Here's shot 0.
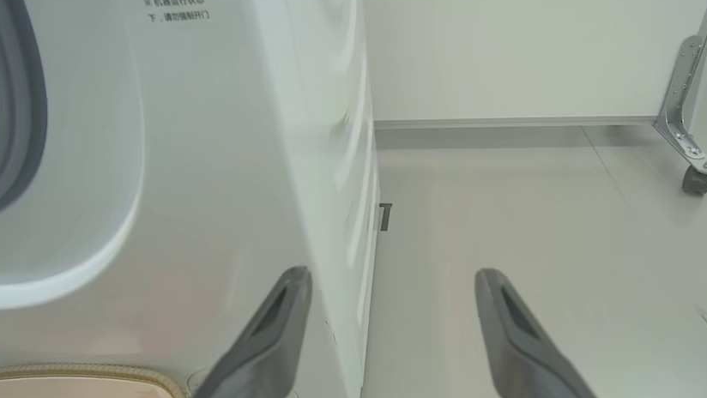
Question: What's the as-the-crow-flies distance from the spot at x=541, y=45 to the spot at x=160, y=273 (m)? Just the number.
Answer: 0.784

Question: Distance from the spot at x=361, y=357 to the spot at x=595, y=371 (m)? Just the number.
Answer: 0.281

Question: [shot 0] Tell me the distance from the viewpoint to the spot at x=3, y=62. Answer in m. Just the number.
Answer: 0.244

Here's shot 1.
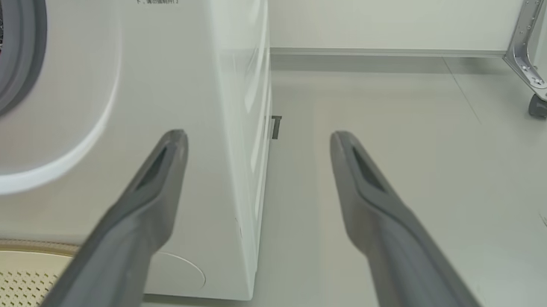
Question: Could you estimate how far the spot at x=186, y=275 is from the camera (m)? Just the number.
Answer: 0.440

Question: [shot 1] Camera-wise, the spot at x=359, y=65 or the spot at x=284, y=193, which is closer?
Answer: spot at x=284, y=193

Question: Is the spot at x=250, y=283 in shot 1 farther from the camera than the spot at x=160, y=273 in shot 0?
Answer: Yep.

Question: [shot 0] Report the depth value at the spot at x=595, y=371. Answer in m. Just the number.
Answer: 0.463

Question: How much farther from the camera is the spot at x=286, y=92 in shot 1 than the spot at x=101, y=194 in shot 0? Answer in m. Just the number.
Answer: 0.649

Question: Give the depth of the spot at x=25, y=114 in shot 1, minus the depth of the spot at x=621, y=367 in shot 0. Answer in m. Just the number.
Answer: -0.151

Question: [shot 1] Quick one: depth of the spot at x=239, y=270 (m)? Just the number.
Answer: 0.433

